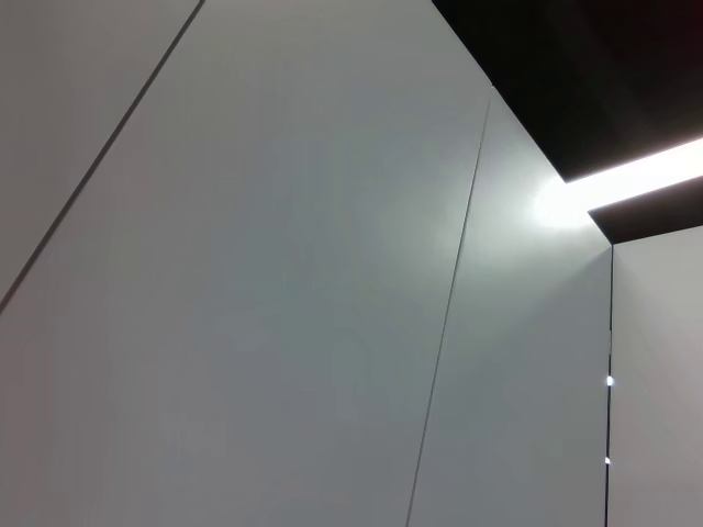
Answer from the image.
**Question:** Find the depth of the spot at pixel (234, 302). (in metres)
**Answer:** I'd say 0.540 m.

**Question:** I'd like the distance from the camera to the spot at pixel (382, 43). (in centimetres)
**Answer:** Estimated at 78.1 cm.

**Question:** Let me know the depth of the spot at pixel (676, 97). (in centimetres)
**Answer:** About 274.6 cm.

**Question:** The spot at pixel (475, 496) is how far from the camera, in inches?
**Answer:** Somewhere near 28.3 in.

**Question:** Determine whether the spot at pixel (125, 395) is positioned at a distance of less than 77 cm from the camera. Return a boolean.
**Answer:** True

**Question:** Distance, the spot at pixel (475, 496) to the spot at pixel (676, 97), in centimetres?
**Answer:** Estimated: 254.0 cm.

